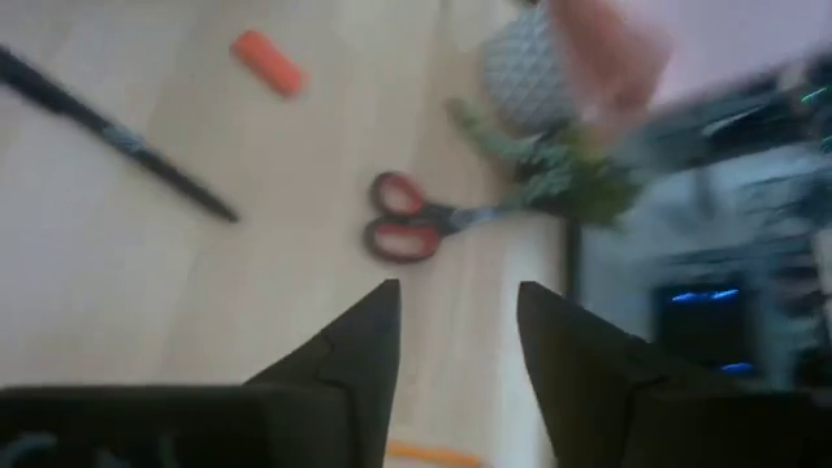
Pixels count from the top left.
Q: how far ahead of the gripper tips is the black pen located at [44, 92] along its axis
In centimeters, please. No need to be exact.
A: about 12 cm
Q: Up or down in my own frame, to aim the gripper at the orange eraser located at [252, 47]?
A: up
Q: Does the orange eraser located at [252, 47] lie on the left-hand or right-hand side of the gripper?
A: left
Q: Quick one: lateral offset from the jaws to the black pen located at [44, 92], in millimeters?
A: 195 mm to the left
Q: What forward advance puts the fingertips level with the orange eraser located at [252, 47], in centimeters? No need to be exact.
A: about 22 cm
